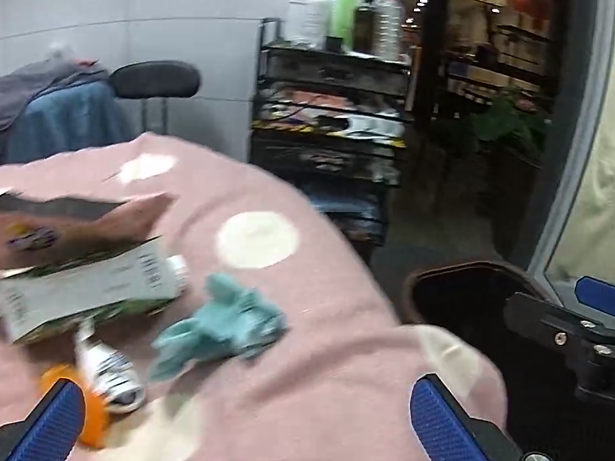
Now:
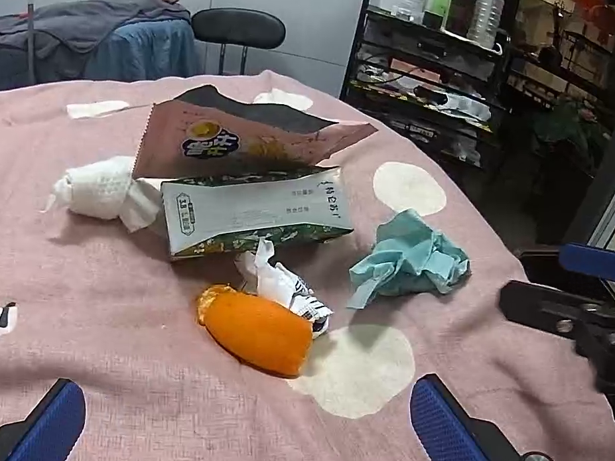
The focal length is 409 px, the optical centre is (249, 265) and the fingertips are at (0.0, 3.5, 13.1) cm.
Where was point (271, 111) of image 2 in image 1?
[62, 205]
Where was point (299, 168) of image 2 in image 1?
[119, 246]
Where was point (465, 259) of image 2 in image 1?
[275, 316]
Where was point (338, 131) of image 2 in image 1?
[129, 209]
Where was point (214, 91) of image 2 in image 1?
[12, 197]
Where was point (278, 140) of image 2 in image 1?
[83, 227]
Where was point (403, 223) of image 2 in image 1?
[213, 288]
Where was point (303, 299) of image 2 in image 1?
[107, 377]
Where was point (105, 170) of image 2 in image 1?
out of view
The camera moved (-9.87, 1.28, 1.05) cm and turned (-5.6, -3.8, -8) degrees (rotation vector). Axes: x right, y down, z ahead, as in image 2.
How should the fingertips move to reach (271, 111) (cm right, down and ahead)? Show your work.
Same point in image 1: (62, 205)
Lens distortion: too large to triangulate
Depth by eye ~ 21.4 cm
Right of the camera ~ 1.2 cm
Down from the camera ~ -8.5 cm
From the fingertips = (right, down, depth) - fingertips = (1.2, -8.5, 21.4) - (0.0, 3.5, 13.1) = (1.2, -12.0, 8.3) cm
Would the fingertips close on that exact spot? no
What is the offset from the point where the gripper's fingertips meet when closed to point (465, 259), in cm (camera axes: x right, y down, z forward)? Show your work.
Same point in image 1: (275, 316)
Lens distortion: too large to triangulate
Depth by eye ~ 21.5 cm
Right of the camera ~ 12.6 cm
Down from the camera ~ -0.3 cm
From the fingertips = (right, down, depth) - fingertips = (12.6, -0.3, 21.5) - (0.0, 3.5, 13.1) = (12.6, -3.8, 8.4) cm
Would the fingertips close on that exact spot? no
